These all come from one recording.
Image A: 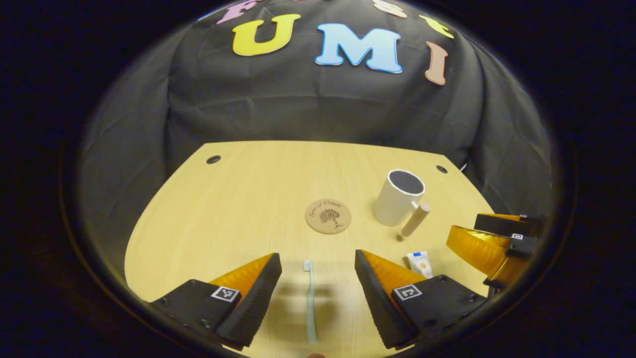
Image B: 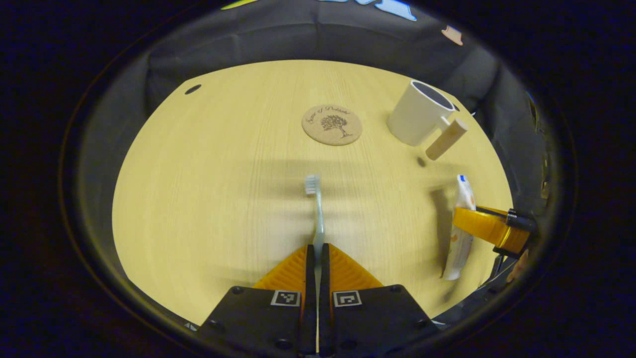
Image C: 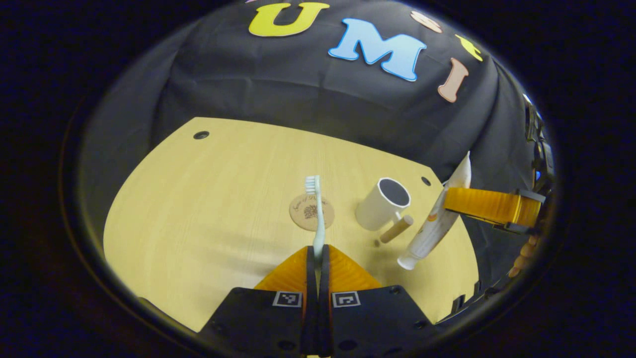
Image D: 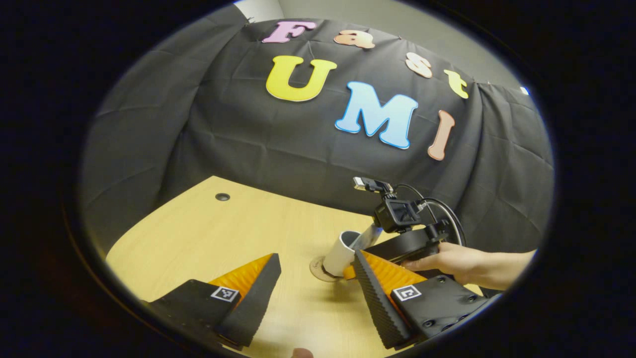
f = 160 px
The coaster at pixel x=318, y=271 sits 34 cm from the camera.
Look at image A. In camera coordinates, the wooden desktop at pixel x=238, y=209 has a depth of 31 cm.
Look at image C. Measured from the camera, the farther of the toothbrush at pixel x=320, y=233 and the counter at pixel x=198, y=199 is the counter.
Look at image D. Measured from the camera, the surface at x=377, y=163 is 83 cm away.
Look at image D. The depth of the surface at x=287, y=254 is 38 cm.
